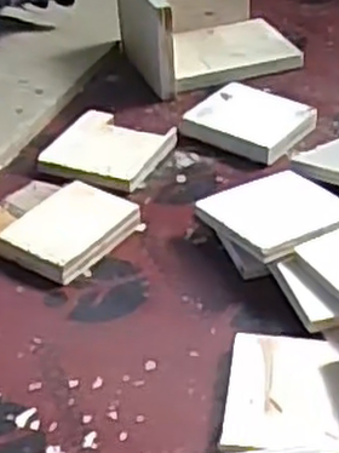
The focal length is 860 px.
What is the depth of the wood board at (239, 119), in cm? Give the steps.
Edge pixels: (178, 126), (317, 113)
True span ≈ 12.3 cm
Apparent span = √((317 - 178)² + (126 - 113)²) = 140 px
Distance from the camera = focal length · true span / apparent span = 860 · 12.3 / 140 = 75.6 cm
